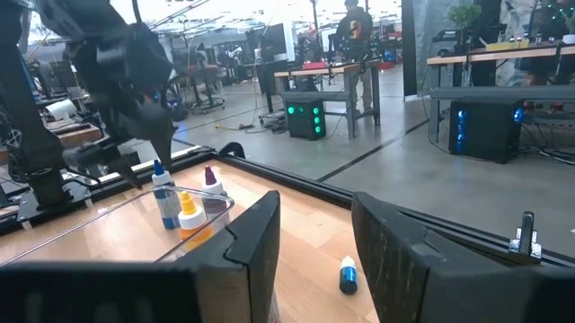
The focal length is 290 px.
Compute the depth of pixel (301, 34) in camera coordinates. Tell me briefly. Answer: Roughly 3.99 m from the viewpoint.
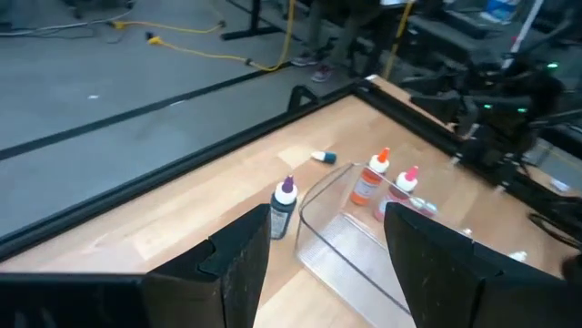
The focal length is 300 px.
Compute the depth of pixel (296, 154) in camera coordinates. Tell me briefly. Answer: Roughly 0.58 m from the viewpoint.
